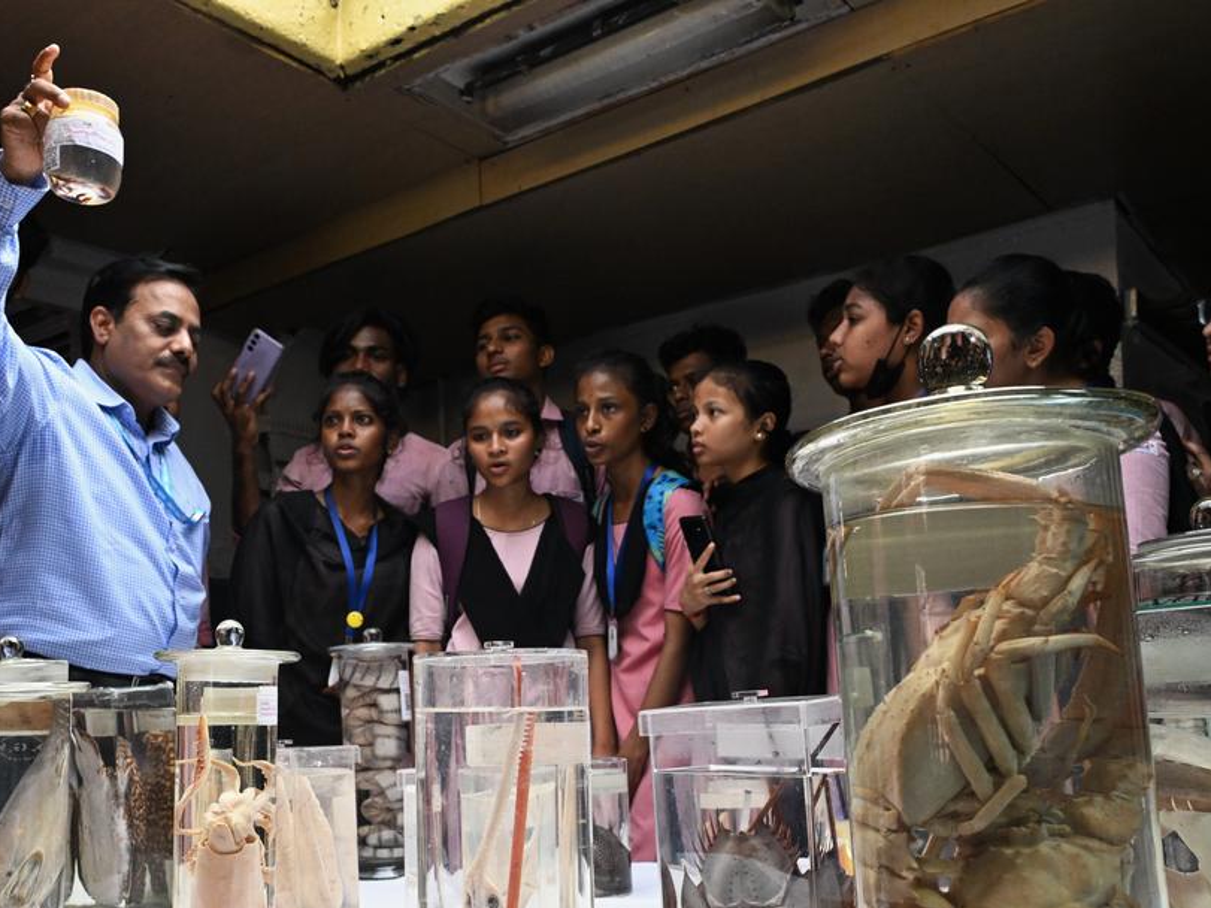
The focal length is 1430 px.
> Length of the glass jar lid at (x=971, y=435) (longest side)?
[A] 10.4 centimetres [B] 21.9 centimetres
B
